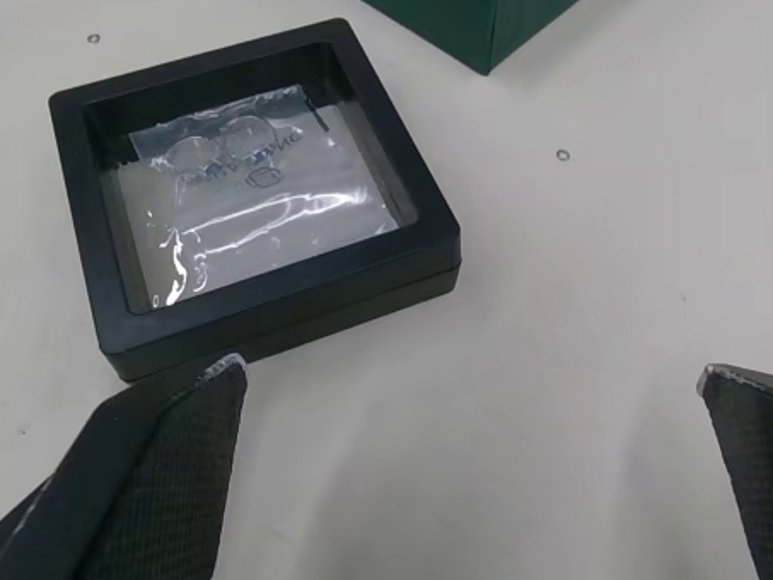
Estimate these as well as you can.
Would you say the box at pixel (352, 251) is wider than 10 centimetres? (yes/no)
No
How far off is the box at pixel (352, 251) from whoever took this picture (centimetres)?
12.5
